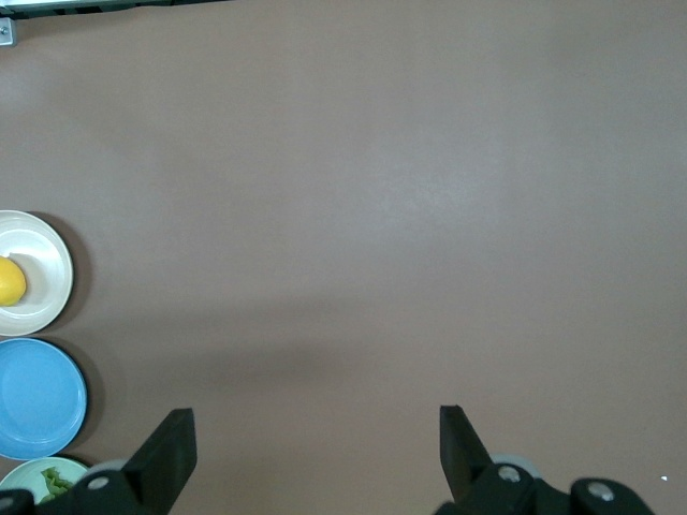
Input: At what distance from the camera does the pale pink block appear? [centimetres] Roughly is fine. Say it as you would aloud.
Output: not in this picture
Input: Does this frame include the lemon? (yes/no)
Output: yes
